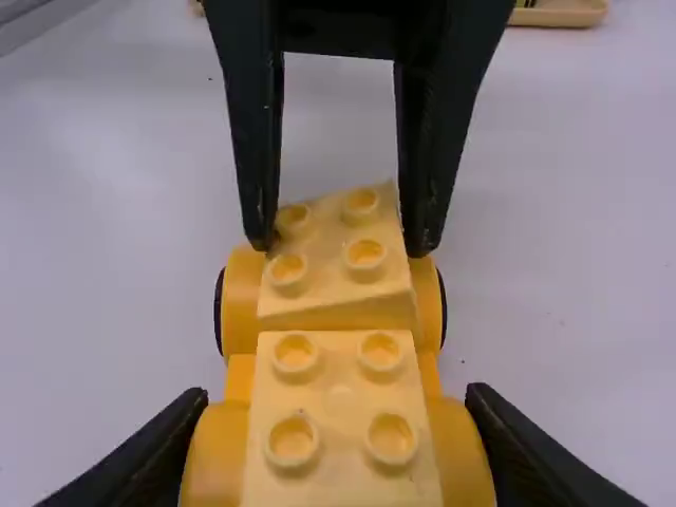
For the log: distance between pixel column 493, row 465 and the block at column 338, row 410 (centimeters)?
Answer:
3.2 cm
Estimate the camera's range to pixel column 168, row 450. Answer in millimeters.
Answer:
71 mm
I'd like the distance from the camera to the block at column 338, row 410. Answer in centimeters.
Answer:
7.3 cm
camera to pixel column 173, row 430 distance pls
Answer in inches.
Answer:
2.9 in
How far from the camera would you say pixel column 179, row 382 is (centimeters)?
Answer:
12.1 cm
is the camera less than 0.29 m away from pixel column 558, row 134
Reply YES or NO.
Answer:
YES
